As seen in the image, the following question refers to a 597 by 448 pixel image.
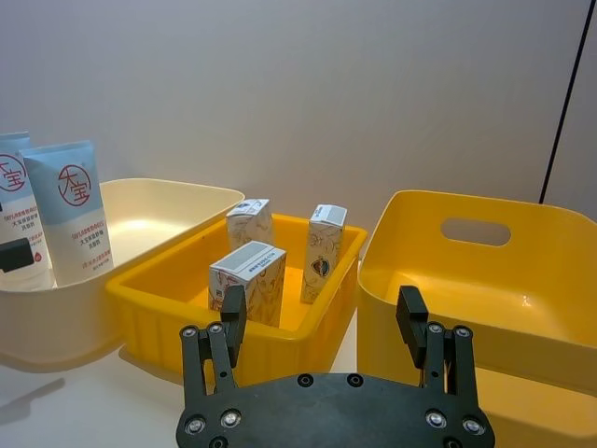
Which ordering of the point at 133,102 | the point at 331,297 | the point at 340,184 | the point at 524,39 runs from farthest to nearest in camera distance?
the point at 133,102 → the point at 340,184 → the point at 524,39 → the point at 331,297

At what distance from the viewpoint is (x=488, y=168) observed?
17.79 inches

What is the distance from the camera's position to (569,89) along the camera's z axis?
0.40 metres

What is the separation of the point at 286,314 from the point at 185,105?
0.37 metres

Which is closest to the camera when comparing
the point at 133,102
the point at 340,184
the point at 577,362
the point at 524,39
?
the point at 577,362

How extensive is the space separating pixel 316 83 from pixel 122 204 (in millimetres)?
380

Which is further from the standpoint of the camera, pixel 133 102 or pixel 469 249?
pixel 133 102

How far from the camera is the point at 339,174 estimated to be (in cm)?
51.7

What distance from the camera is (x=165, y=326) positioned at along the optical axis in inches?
11.13

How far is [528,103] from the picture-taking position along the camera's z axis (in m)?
0.42

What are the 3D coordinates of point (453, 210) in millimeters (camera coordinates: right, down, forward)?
(191, -17, 455)

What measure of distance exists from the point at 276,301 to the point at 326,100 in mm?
299

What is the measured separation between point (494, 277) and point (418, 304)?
34.9cm

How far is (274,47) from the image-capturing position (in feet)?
1.62

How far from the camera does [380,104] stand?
1.544ft

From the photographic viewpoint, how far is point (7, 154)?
37.3 centimetres

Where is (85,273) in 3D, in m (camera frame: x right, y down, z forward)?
(-0.199, 0.045, 0.338)

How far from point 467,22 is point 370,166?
198mm

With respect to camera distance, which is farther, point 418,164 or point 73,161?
point 418,164

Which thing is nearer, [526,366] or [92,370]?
[526,366]

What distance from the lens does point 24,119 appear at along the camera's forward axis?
691 millimetres

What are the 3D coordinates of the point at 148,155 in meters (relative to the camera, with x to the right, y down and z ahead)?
(-0.256, -0.116, 0.619)

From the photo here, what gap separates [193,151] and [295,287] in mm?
290
